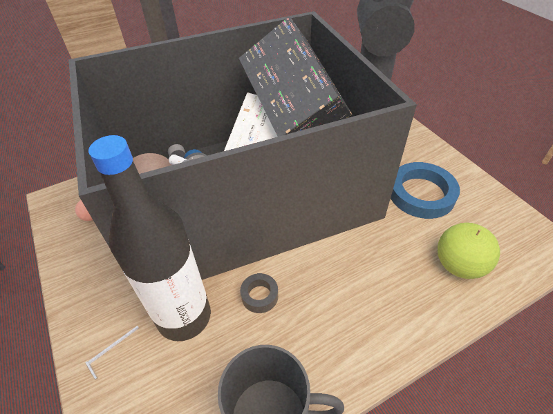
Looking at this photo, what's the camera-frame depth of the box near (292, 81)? About 56.3 centimetres.
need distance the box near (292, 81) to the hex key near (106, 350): About 44.3 centimetres.
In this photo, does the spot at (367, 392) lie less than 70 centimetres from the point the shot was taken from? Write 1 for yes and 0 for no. 1
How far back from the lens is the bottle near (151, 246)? About 37.8 centimetres.
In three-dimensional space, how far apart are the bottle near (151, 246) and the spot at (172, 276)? About 5.2 centimetres.
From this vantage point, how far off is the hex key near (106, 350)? About 51.3 centimetres.
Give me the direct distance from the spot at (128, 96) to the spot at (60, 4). About 177.3 centimetres.
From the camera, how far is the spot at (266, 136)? About 59.5 centimetres.
